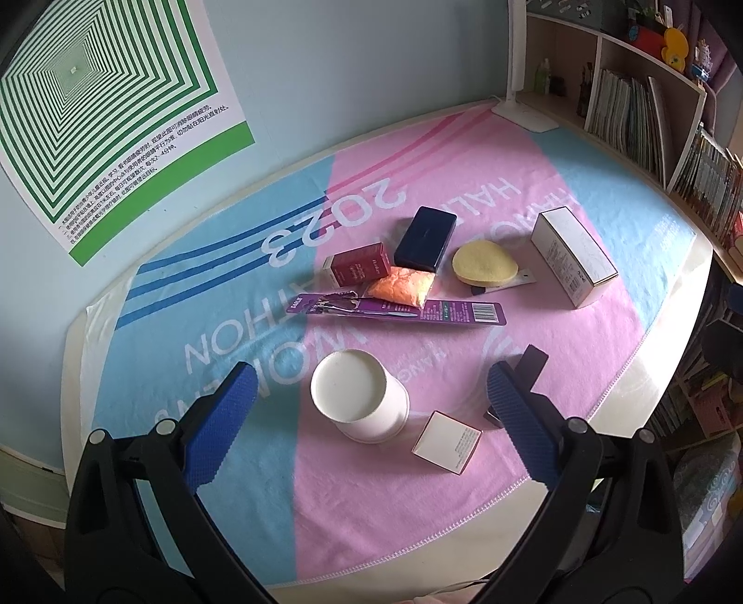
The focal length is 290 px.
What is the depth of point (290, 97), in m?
0.425
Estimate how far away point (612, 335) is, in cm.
23.7
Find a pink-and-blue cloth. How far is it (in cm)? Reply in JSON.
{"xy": [305, 502], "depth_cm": 20.6}
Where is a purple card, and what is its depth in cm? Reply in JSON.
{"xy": [342, 305], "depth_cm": 30.0}
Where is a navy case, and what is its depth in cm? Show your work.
Location: (421, 248)
Endpoints: (405, 232), (446, 247)
Apparent size = √((446 - 405)² + (247 - 232)²) = 44 px
Real size ≈ 5.2 cm
Distance = focal length · real size / apparent size = 290 · 5.2 / 44 = 34.3 cm
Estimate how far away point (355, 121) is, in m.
0.524
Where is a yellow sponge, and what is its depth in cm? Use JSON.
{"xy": [481, 263], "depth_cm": 30.3}
